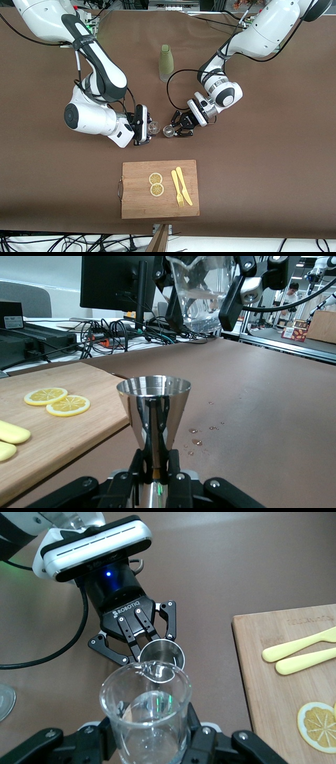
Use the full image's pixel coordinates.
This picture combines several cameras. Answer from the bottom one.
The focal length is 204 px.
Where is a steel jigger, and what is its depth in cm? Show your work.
Pixel: (163, 656)
Opposite edges: (142, 648), (184, 656)
Size in the image = √((184 − 142)² + (656 − 648)²) = 43 px
Physical size ≈ 4.3 cm
Distance = focal length × physical size ÷ size in the image = 204 × 4.3 ÷ 43 = 20.4 cm
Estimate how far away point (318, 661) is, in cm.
28.2
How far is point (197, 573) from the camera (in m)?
0.426
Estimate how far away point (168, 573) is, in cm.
44.2
